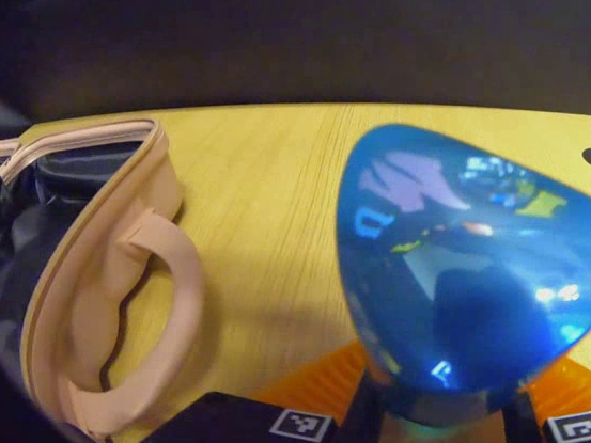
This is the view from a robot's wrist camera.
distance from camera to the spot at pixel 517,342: 2.2 in
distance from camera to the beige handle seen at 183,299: 6.2 in
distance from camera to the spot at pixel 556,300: 2.0 in
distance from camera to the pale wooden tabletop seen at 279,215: 10.6 in
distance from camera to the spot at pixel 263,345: 7.2 in
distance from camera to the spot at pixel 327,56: 13.8 in
